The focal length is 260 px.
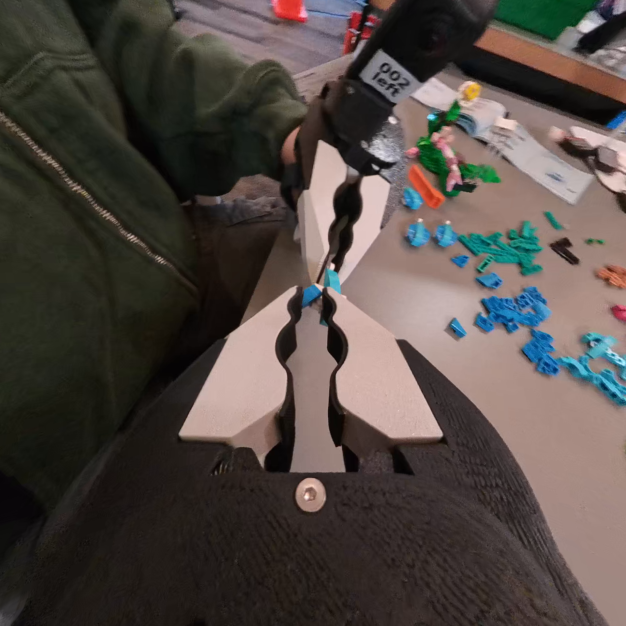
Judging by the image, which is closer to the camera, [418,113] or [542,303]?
[542,303]

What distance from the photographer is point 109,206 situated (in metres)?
0.192

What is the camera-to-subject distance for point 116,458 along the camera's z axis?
60 millimetres

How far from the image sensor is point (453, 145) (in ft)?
1.419

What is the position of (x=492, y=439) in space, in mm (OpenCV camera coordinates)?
(43, 31, 64)

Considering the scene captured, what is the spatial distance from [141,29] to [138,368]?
0.293m

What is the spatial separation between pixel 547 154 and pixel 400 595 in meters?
0.692

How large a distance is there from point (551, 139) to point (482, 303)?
499 millimetres

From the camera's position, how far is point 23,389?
0.126 meters

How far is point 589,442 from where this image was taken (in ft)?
0.749

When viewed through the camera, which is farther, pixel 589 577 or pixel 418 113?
pixel 418 113

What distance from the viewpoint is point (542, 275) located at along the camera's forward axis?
12.64 inches

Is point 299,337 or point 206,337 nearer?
point 299,337

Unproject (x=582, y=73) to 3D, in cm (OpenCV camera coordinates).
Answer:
(56.9, -50.6, 55.4)

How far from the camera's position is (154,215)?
0.767 feet

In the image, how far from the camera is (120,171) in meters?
0.199

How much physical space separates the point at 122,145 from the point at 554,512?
42.4cm

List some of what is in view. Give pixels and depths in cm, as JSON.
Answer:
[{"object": "blue wedge", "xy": [310, 295], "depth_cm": 15.8}]
